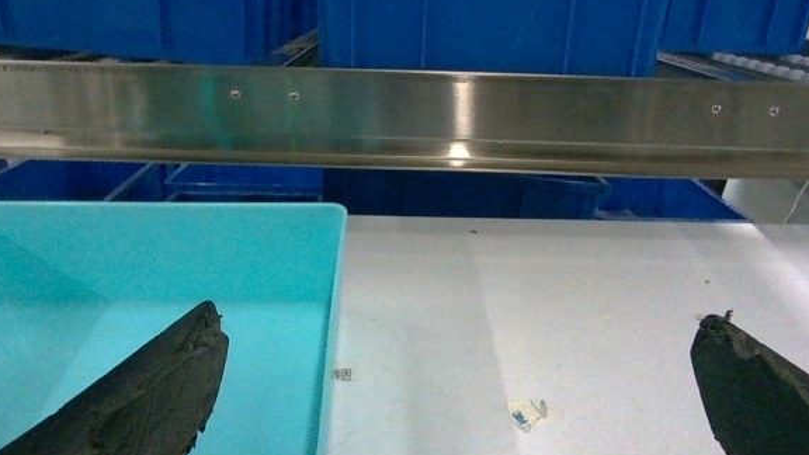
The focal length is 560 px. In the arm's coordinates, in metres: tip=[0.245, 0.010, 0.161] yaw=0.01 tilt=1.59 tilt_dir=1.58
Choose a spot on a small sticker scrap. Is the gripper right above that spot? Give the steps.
Small sticker scrap: at (525, 413)
Going straight down, the gripper lands: below the picture
Error right in the picture ≈ 0.079 m
Error up in the picture ≈ 0.204 m
Picture right, in the arm's axes = (cos(yaw), sin(yaw)) = (cos(0.01), sin(0.01)) = (1.000, 0.010)
Picture up, in the arm's axes = (-sin(yaw), cos(yaw)) = (-0.010, 1.000)
Move = error right * picture right + error up * picture up = 0.079 * (1.000, 0.010) + 0.204 * (-0.010, 1.000) = (0.077, 0.205) m
Goal = tip + move = (0.245, 0.010) + (0.077, 0.205) = (0.322, 0.215) m
Distance to move = sqrt(0.077^2 + 0.205^2) = 0.219 m
Lined up (within 0.02 m)? 0.219 >= 0.02, so no
